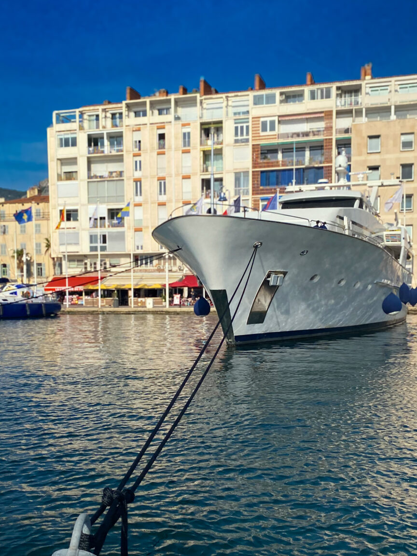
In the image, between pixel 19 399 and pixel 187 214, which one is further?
pixel 187 214

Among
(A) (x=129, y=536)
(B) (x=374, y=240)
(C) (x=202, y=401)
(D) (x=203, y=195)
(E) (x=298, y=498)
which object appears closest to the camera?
(A) (x=129, y=536)

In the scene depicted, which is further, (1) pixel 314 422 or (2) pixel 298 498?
(1) pixel 314 422

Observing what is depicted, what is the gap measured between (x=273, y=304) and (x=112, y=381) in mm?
8020

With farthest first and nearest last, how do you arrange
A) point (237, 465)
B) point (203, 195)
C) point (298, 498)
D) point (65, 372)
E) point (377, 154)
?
point (377, 154)
point (203, 195)
point (65, 372)
point (237, 465)
point (298, 498)

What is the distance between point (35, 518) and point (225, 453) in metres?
3.32

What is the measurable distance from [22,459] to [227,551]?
159 inches

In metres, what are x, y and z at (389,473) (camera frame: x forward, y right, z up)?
(8.15, 2.24, -2.42)

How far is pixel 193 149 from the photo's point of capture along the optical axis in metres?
64.0

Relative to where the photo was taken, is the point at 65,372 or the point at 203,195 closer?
the point at 65,372

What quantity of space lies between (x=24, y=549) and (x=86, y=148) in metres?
63.5

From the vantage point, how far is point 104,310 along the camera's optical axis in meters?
52.7

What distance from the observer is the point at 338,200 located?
27.2 m

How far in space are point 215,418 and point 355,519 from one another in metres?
5.17

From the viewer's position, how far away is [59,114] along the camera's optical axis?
68447 millimetres

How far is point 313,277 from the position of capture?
904 inches

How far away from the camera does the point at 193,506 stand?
6.89m

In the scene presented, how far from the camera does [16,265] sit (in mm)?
77572

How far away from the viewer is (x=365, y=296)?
2711 cm

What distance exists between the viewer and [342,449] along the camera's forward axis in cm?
932

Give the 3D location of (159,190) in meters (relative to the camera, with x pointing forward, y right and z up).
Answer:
(64.02, -4.71, 8.15)

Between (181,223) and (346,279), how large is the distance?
24.5ft

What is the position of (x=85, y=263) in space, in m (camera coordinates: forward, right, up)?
(66.09, -12.19, 1.38)
